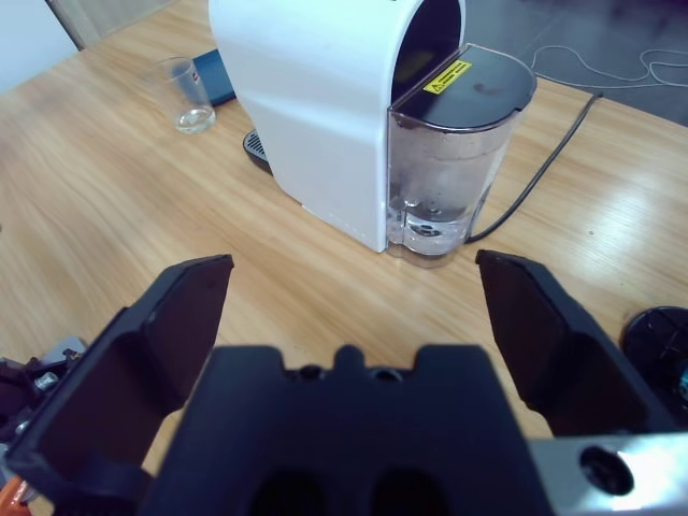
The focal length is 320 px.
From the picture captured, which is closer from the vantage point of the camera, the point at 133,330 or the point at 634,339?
the point at 133,330

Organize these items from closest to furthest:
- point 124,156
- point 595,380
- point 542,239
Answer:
point 595,380
point 542,239
point 124,156

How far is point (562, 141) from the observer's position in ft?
1.364

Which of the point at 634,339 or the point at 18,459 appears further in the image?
the point at 634,339

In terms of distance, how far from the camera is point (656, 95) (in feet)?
5.318

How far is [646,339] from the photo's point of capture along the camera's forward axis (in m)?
0.273

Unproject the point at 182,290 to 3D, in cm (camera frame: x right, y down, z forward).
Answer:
(-4.6, 0.5, 8.7)

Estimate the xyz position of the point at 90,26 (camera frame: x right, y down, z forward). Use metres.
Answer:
(-0.675, -0.638, 0.788)

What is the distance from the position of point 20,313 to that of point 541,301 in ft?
1.658

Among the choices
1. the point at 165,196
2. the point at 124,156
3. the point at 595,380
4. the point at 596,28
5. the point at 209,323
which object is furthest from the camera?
the point at 596,28

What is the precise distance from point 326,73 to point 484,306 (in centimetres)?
24.3

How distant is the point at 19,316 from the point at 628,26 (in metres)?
3.254

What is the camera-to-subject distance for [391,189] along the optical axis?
0.271m

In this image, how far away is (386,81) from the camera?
0.200 m

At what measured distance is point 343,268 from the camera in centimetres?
34.8

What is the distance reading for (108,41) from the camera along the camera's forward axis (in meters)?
0.728

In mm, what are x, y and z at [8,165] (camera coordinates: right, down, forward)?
(-574, -180, 508)

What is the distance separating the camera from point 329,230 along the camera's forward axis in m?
0.377

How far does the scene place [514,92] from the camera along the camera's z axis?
208 mm

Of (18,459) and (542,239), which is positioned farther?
(542,239)

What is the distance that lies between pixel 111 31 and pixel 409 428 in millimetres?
1230

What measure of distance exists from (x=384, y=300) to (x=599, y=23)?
115.23 inches
